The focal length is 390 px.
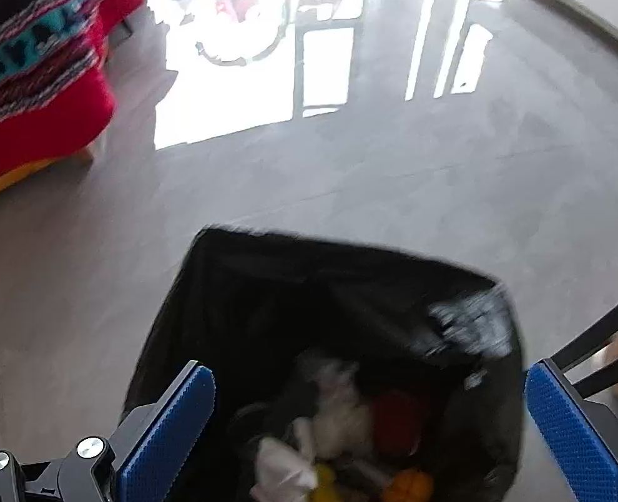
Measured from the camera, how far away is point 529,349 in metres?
0.519

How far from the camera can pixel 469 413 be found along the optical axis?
0.270m

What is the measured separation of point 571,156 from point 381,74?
0.560 metres

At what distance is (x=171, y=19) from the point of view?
1.348 meters

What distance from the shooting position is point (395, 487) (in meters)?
0.385

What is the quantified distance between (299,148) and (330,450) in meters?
0.590

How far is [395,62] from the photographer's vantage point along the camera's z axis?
1.027m

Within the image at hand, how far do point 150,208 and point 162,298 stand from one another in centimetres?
20.6

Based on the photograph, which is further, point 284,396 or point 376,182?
point 376,182

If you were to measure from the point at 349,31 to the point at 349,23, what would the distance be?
0.087 m

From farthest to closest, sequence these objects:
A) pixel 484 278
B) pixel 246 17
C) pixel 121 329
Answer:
pixel 246 17 > pixel 121 329 > pixel 484 278

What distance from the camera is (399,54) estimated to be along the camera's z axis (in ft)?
3.488

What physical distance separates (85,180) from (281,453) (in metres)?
0.730

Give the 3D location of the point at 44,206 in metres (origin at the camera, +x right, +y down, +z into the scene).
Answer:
(-0.611, -0.105, 0.726)

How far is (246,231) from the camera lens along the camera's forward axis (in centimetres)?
38.5

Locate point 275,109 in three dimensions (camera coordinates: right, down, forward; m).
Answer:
(-0.087, -0.336, 0.879)

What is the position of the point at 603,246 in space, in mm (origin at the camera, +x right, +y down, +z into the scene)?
(604, -17, 631)

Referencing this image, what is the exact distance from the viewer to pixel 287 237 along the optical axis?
0.381 metres

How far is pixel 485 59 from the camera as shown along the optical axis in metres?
1.087

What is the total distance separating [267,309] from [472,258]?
38.3 cm

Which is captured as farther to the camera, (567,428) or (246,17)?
(246,17)

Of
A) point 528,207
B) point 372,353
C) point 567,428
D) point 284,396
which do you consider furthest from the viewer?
point 528,207

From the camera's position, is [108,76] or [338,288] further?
[108,76]
